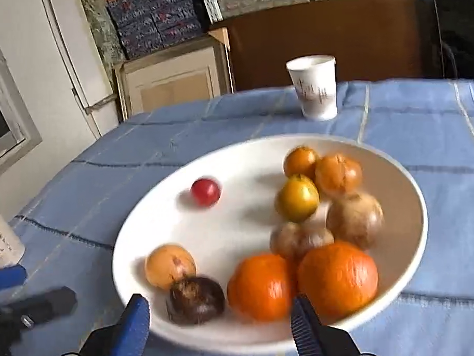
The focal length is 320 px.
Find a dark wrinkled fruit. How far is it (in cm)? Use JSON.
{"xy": [194, 297], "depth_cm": 20.6}
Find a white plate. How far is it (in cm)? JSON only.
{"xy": [220, 234], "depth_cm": 29.4}
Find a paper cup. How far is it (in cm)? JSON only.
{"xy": [313, 72], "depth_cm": 39.9}
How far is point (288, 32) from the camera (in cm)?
109.4
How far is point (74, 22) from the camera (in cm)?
127.7
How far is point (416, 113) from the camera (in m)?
0.383
